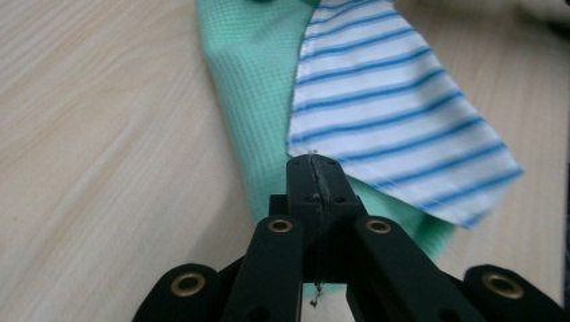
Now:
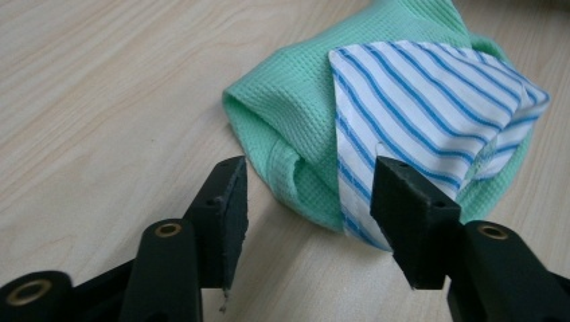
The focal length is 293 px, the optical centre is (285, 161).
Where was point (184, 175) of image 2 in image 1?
[56, 254]
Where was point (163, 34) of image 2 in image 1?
[36, 88]
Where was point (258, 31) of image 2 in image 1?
[151, 70]
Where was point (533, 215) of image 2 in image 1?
[475, 240]
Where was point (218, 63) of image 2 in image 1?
[102, 114]
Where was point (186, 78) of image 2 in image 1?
[62, 137]
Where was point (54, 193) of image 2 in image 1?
out of view
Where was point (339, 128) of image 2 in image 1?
moved
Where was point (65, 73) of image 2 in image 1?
out of view
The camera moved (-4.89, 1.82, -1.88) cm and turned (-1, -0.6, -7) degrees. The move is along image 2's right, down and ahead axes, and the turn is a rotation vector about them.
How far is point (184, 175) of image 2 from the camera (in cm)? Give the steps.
In image 1: (56, 254)
Lens distortion: small
Without the rotation = (56, 254) rotated by (1, 0.6, 7) degrees = (53, 220)
Disparity in x = 53 - 184 = -131 px
Pixels from centre = 53 - 285 = -232 px
Depth = (focal length * move right - pixels from centre * move ahead) / disparity = (293 * (-4.89) - (-232) * (-1.88)) / (-131) = (-1432.77 - 436.16) / (-131) = -1868.93 / (-131) = 14.3 cm
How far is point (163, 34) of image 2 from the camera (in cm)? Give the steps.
In image 1: (36, 88)
Lens distortion: small
Without the rotation = (36, 88) rotated by (1, 0.6, 7) degrees = (51, 54)
Disparity in x = 51 - 163 = -112 px
Pixels from centre = 51 - 285 = -234 px
Depth = (focal length * move right - pixels from centre * move ahead) / disparity = (293 * (-4.89) - (-234) * (-1.88)) / (-112) = (-1432.77 - 439.92) / (-112) = -1872.69 / (-112) = 16.7 cm
